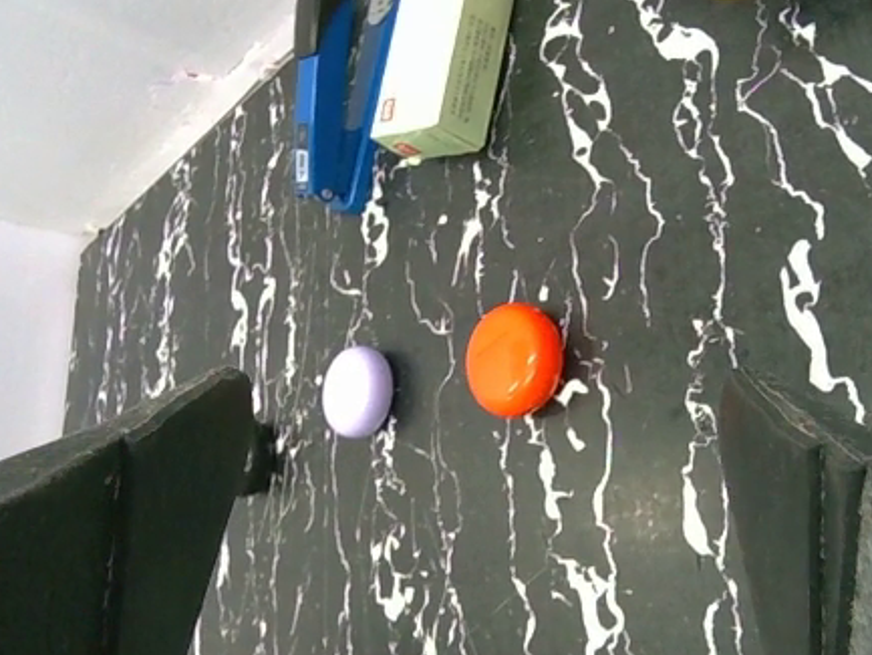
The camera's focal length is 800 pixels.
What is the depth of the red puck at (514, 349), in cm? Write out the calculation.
Real size ≈ 5.0 cm
Edge pixels: (514, 301), (514, 418)
Size in pixels = 418 − 301 = 117 px
Distance = focal length × real size / size in pixels = 800 × 5.0 / 117 = 34.2 cm
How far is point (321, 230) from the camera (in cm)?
51.2
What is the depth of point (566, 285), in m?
0.348
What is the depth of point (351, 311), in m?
0.469
